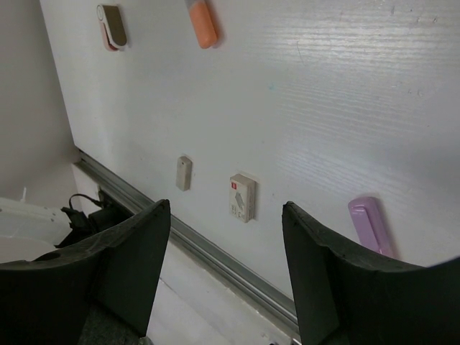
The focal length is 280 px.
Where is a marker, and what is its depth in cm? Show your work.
Location: (202, 21)
Edge pixels: (192, 25), (211, 19)
Size in the image = sqrt((211 - 192)**2 + (25 - 19)**2) = 20 px
Actual size ~ 2.2 cm
Depth = focal length * actual size / size in the image = 280 * 2.2 / 20 = 30.8 cm
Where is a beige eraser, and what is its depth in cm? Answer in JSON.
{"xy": [185, 173], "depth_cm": 42.6}
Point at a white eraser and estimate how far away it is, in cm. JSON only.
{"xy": [242, 198], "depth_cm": 34.4}
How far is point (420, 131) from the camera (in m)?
0.205
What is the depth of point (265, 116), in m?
0.300
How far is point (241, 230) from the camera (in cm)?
39.0
